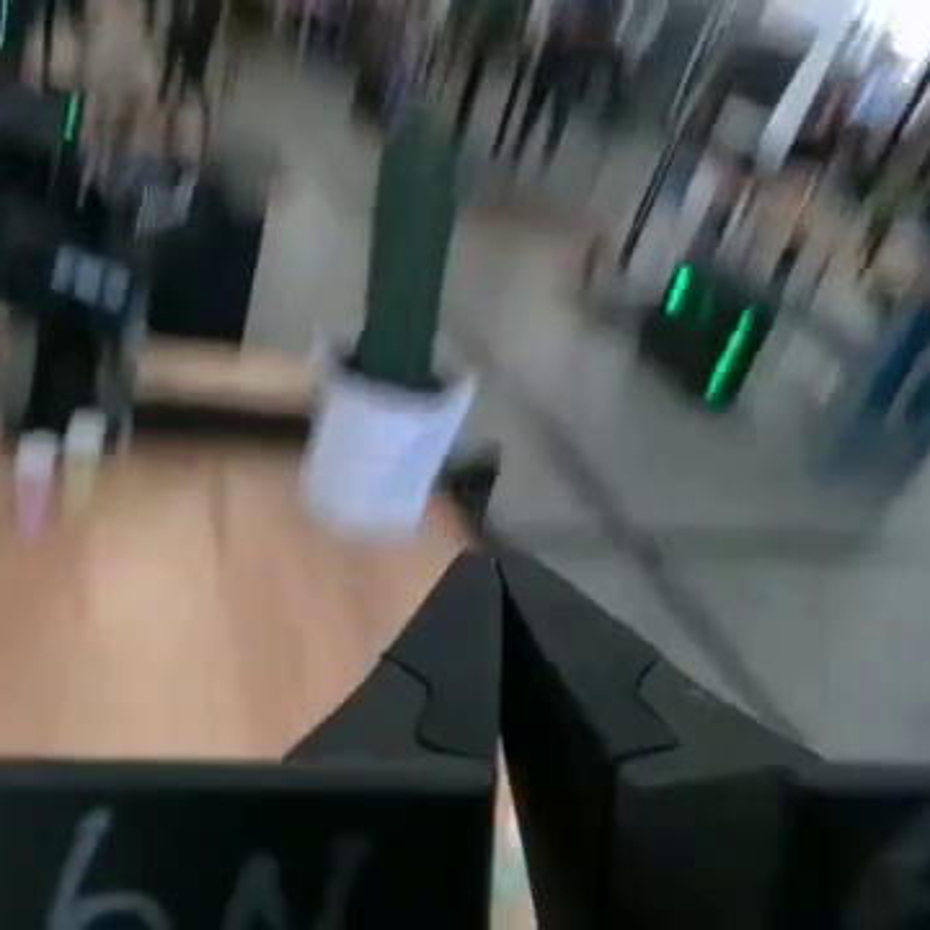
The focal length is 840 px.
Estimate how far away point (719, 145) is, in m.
4.088
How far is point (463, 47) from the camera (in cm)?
462.5
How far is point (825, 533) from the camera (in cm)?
301.2
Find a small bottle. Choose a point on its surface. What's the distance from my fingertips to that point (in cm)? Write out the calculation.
Where the fingertips would meet: pixel (482, 600), depth ≈ 10.9 cm
Small bottle: pixel (34, 450), depth ≈ 61.7 cm
Forward = object depth − fingertip depth = 61.7 − 10.9 = 50.8 cm
Right of the fingertips ≈ -28.3 cm
Down from the fingertips ≈ -2.4 cm
Straight-line distance = √(forward² + right² + down²) = √(50.8² + (-28.3)² + (-2.4)²) = 58.2 cm
